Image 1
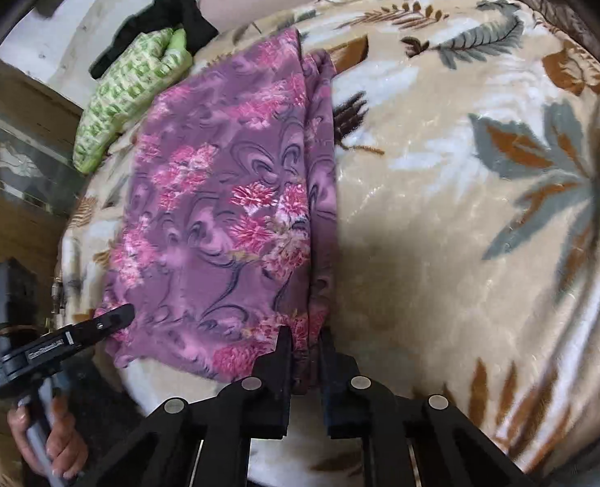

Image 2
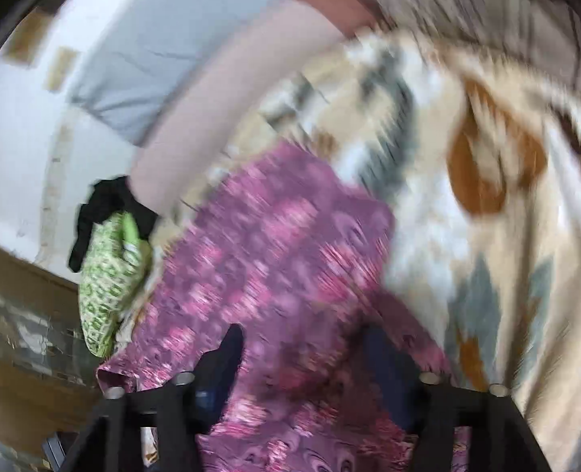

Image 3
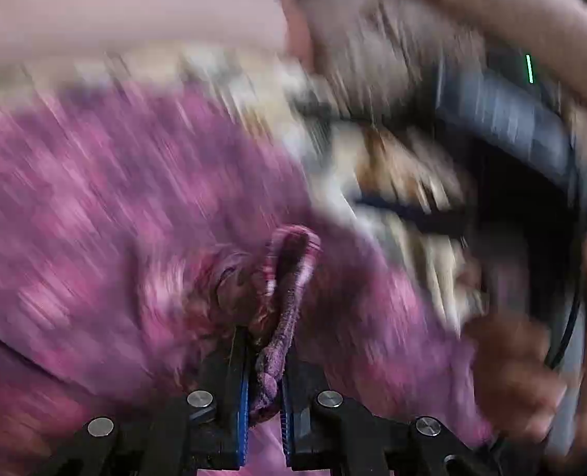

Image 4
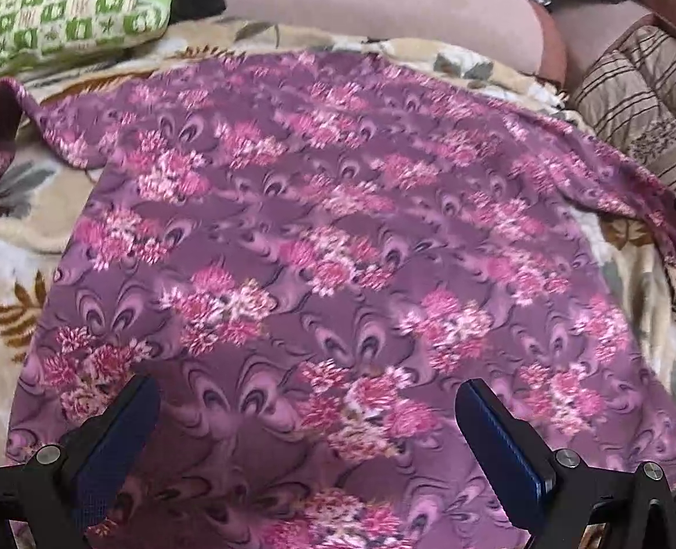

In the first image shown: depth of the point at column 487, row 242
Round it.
0.10 m
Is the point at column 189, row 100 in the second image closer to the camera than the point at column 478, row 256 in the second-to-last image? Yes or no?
no
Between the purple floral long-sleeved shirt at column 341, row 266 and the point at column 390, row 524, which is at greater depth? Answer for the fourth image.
the purple floral long-sleeved shirt at column 341, row 266
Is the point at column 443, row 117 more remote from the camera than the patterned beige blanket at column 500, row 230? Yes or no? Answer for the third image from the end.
yes
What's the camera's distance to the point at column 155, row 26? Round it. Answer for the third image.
0.45 m
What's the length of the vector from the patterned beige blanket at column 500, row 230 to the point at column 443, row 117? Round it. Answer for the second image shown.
0.14 m
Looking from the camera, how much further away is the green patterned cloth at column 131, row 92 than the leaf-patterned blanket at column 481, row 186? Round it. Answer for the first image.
0.32 m
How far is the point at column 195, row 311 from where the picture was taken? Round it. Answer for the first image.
0.14 m
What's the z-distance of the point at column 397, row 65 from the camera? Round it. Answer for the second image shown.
0.26 m
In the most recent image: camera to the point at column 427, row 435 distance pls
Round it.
0.18 m
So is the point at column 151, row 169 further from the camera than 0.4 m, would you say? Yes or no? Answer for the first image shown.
no
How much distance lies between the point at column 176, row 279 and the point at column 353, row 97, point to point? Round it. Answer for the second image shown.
0.42 m
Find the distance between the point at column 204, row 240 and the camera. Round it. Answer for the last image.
0.23 m
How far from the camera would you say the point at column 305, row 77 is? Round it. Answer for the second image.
0.40 m
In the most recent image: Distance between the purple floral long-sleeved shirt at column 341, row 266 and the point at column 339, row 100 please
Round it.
0.23 m
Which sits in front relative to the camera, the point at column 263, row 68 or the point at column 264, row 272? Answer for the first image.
the point at column 264, row 272
